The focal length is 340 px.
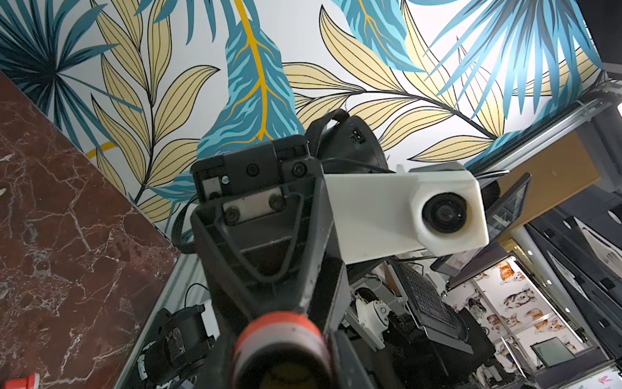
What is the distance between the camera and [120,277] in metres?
0.621

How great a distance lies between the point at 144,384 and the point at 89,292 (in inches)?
6.55

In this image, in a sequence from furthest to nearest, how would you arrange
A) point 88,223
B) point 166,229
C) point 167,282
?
point 166,229, point 167,282, point 88,223

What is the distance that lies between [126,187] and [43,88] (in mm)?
273

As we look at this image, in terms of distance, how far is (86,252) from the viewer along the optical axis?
0.586 meters

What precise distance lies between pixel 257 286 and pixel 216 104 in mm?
666

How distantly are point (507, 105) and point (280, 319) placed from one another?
0.789 metres

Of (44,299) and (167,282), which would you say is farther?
(167,282)

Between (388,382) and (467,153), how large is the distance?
2645 mm

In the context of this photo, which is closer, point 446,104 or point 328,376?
point 328,376

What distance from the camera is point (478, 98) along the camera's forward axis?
28.21 inches

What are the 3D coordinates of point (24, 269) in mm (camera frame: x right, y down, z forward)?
(-433, 106, 481)

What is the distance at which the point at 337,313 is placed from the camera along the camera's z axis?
14.0 centimetres

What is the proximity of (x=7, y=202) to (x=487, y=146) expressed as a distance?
3.018 feet

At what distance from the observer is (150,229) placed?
2.457ft

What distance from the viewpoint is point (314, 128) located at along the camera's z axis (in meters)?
0.255

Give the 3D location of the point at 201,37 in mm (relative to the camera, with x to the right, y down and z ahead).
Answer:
(-226, -302, 643)

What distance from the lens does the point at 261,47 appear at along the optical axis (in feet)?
2.151

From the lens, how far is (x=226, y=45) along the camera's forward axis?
0.652 meters

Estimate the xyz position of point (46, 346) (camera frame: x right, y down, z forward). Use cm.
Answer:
(-37.5, 19.9, 46.4)

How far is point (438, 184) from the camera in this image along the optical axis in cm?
16.6

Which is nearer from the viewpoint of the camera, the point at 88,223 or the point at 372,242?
the point at 372,242

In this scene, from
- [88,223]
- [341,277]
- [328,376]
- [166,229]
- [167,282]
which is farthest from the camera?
[166,229]
